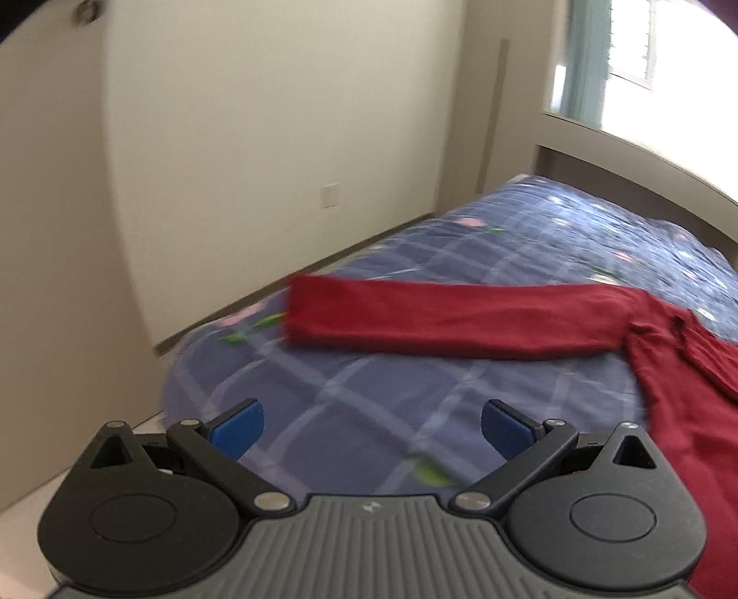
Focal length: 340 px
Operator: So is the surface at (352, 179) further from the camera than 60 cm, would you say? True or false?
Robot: true
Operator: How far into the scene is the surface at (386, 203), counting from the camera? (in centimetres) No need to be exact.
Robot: 164 cm.
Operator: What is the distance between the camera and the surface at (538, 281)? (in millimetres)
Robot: Somewhere near 374 mm.
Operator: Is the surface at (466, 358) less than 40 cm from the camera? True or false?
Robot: true
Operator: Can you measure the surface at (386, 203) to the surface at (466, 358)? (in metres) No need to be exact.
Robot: 1.52 m or so.
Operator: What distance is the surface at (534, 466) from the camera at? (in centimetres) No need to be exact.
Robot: Looks like 7 cm.
